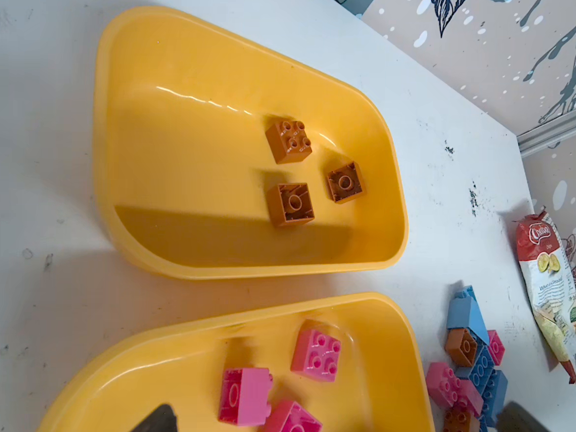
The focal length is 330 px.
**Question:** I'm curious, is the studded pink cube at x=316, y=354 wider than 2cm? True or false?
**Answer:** true

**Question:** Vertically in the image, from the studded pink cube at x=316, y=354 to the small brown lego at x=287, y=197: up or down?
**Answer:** up

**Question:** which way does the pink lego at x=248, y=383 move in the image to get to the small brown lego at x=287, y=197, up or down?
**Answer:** up

